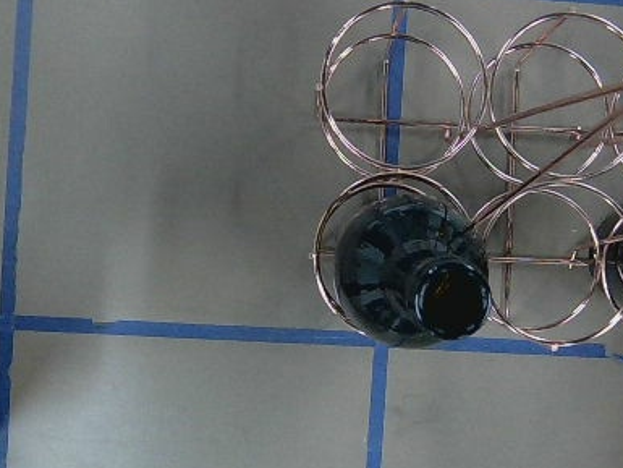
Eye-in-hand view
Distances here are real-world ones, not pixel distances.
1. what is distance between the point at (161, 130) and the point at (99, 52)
Approximately 6.3 cm.
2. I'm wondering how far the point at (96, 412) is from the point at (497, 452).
My estimate is 26.7 cm.
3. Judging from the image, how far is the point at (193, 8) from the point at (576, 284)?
Approximately 31.2 cm.
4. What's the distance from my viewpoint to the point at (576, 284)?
Looks like 49.1 cm.
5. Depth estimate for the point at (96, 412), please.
That's 49.6 cm.
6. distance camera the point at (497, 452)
Roughly 49.0 cm from the viewpoint.
